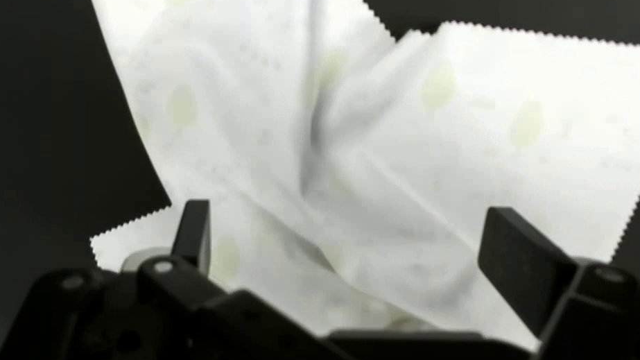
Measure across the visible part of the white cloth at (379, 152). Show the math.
Actual size ~ 22.5 cm
Edge pixels: (118, 72), (623, 227)
Size in the image = sqrt((623 - 118)**2 + (227 - 72)**2) = 528 px
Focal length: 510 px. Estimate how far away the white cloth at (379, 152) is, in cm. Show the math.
Depth = focal length * actual size / size in the image = 510 * 22.5 / 528 = 21.7 cm
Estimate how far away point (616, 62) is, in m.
0.195
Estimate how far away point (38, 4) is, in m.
0.206
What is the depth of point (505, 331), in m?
0.242
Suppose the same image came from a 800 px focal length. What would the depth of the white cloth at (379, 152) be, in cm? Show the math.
Depth = focal length * actual size / size in the image = 800 * 22.5 / 528 = 34.1 cm
